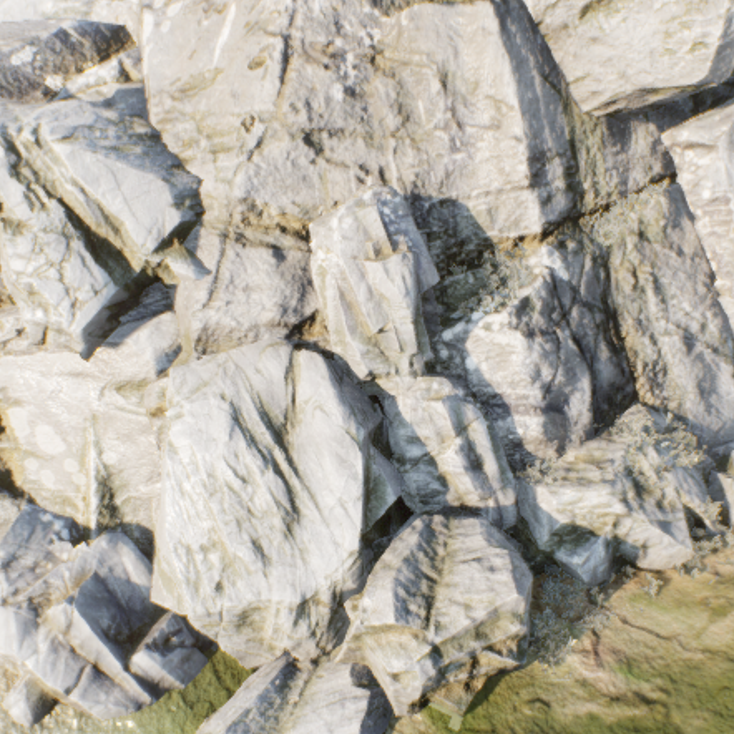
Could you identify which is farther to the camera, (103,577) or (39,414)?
(39,414)

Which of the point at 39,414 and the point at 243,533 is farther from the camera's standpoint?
the point at 39,414

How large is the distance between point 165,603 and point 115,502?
2.65 metres

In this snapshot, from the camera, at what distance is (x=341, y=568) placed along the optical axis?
10.2 metres

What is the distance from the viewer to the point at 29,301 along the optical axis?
480 inches

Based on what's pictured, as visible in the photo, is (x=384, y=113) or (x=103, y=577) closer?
(x=103, y=577)

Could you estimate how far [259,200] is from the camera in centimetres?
1274

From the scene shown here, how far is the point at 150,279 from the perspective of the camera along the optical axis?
12766 millimetres

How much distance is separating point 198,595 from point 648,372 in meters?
12.0

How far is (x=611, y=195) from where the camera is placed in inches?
541

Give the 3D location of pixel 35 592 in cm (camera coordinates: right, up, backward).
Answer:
(-733, -500, -1120)

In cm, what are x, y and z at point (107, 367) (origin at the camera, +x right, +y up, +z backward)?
(-614, -8, -1248)

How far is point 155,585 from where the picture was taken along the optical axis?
11442 mm

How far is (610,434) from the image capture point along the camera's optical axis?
12.8 m

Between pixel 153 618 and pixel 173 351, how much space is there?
615 cm

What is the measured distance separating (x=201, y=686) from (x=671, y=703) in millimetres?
9373

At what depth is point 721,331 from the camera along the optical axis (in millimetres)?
14037

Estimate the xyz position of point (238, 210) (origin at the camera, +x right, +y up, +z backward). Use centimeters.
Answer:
(-303, 359, -1279)

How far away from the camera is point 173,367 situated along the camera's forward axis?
40.4ft

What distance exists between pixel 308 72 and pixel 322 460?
9.05 m

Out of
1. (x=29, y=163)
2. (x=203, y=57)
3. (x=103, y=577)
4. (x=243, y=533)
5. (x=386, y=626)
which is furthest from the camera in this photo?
(x=203, y=57)

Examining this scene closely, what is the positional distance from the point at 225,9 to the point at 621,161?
10.4m

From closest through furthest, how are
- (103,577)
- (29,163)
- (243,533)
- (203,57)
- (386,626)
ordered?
(386,626) → (243,533) → (103,577) → (29,163) → (203,57)
